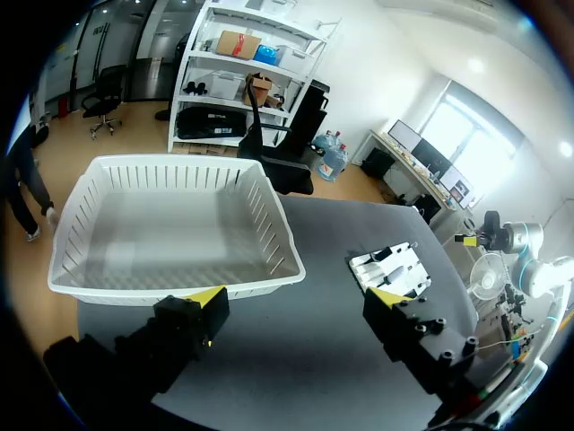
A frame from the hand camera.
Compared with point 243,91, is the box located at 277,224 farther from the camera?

No

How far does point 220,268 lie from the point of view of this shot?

10.2 inches

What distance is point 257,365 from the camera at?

7.1 inches

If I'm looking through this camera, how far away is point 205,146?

65.8 inches

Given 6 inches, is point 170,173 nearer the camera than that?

No

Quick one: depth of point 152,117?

68.6 inches

